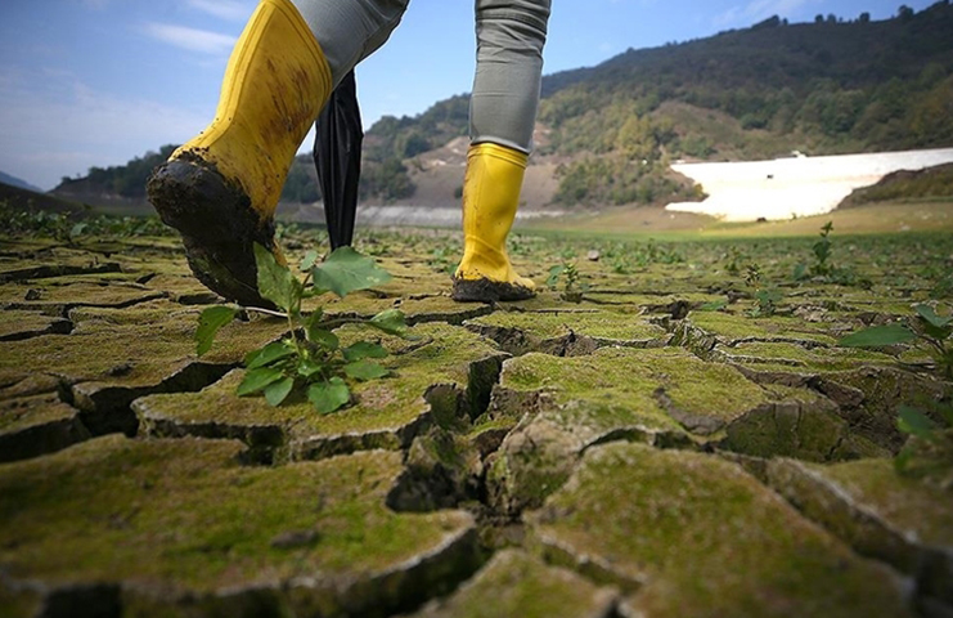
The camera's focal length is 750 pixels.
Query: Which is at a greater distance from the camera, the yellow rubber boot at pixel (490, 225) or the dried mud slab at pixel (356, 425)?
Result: yellow rubber boot
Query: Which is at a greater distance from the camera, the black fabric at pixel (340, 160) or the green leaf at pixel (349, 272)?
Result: black fabric
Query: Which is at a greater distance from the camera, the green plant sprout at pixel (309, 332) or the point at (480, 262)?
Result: point at (480, 262)
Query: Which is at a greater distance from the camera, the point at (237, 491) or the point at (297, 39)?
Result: point at (297, 39)
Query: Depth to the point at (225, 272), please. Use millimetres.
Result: 946
